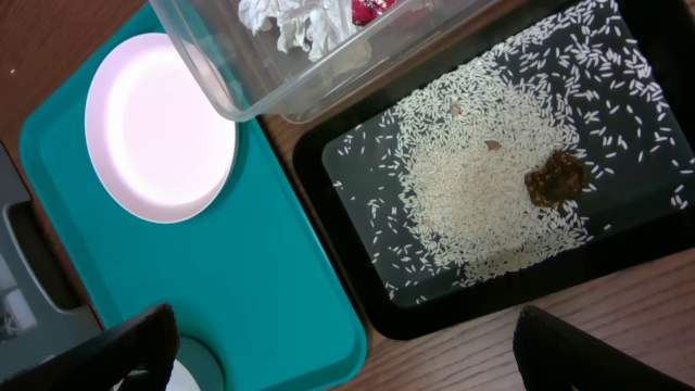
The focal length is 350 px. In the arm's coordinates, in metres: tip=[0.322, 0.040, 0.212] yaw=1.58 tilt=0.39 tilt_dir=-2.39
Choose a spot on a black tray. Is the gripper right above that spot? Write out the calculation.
Black tray: pixel (662, 237)
Spot straight below the gripper: (414, 200)
Error right in the picture ~ 0.178 m
Error up in the picture ~ -0.018 m
Picture right, in the arm's axes = (cos(yaw), sin(yaw)) = (cos(1.58), sin(1.58)) = (-0.009, 1.000)
Picture up, in the arm's axes = (-sin(yaw), cos(yaw)) = (-1.000, -0.009)
Move = error right * picture right + error up * picture up = 0.178 * (-0.009, 1.000) + (-0.018) * (-1.000, -0.009) = (0.016, 0.178) m
Goal = tip + move = (0.322, 0.040) + (0.016, 0.178) = (0.338, 0.218) m
Length of the move = sqrt(0.016**2 + 0.178**2) = 0.179 m
Lined up (within 0.02 m)? 0.179 >= 0.02, so no
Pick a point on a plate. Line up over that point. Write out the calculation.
Plate: pixel (160, 136)
Spot straight below the gripper: (414, 200)
Error right in the picture ~ -0.264 m
Error up in the picture ~ 0.055 m
Picture right, in the arm's axes = (cos(yaw), sin(yaw)) = (cos(1.58), sin(1.58)) = (-0.009, 1.000)
Picture up, in the arm's axes = (-sin(yaw), cos(yaw)) = (-1.000, -0.009)
Move = error right * picture right + error up * picture up = -0.264 * (-0.009, 1.000) + 0.055 * (-1.000, -0.009) = (-0.053, -0.264) m
Goal = tip + move = (0.322, 0.040) + (-0.053, -0.264) = (0.269, -0.224) m
Length of the move = sqrt((-0.053)**2 + (-0.264)**2) = 0.269 m
Lined up before the move (within 0.02 m)? 0.269 >= 0.02, so no
